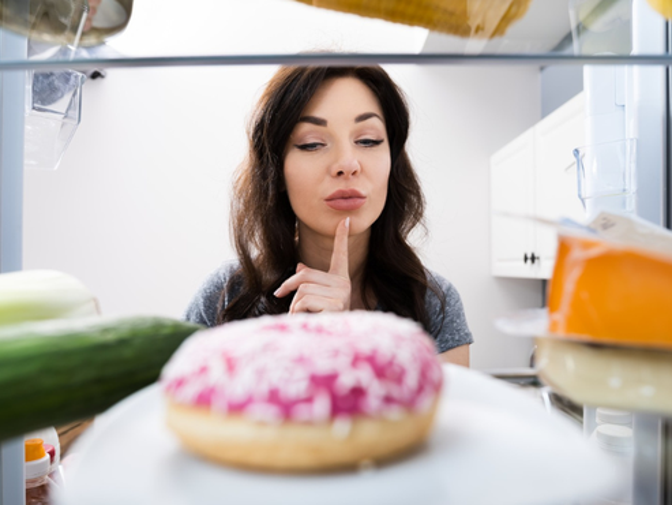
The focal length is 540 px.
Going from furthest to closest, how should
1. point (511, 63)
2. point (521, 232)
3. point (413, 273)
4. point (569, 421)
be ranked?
point (521, 232) > point (413, 273) > point (511, 63) > point (569, 421)

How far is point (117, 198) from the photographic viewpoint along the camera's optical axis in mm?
3524

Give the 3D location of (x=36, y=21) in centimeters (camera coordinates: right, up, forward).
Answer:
(-22, 17, 38)

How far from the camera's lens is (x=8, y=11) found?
0.38m

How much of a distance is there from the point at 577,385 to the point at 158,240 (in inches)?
139

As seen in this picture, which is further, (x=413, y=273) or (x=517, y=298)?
(x=517, y=298)

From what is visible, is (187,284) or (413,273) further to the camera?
(187,284)

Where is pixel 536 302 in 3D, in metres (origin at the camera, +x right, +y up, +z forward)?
(1.30, -0.32, 3.56)

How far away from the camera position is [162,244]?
3.56 meters

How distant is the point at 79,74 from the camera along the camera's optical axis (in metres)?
0.61

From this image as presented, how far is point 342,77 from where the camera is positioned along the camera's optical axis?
1.33 m

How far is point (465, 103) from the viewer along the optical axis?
3.68m

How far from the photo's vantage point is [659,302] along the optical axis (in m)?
0.24

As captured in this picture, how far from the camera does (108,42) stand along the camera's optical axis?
374 mm

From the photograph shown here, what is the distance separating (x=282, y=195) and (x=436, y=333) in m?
0.56

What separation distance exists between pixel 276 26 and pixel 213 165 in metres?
1.02

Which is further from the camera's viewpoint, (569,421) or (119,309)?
(119,309)

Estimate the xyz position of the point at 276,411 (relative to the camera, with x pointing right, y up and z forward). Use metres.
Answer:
(-0.03, -0.07, 0.23)

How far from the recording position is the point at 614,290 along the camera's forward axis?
25cm

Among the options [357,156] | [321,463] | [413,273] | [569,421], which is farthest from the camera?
[413,273]

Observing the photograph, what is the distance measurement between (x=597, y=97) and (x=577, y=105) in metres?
1.29

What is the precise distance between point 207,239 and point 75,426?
1595mm

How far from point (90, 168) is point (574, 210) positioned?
2.92m
